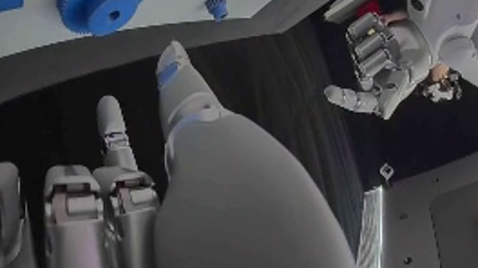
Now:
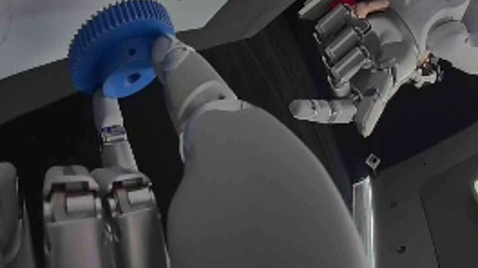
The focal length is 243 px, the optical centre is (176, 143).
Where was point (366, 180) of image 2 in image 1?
[378, 189]
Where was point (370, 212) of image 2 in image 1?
[380, 221]
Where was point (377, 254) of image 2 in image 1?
[384, 262]
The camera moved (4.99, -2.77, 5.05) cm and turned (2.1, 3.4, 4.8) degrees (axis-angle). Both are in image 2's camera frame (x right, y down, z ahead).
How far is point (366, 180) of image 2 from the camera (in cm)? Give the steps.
Match in image 1: (378, 189)
Lens distortion: too large to triangulate
Depth: about 256.4 cm
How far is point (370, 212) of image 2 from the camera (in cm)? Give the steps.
Match in image 1: (380, 221)
Lens distortion: too large to triangulate
Depth: about 208.8 cm
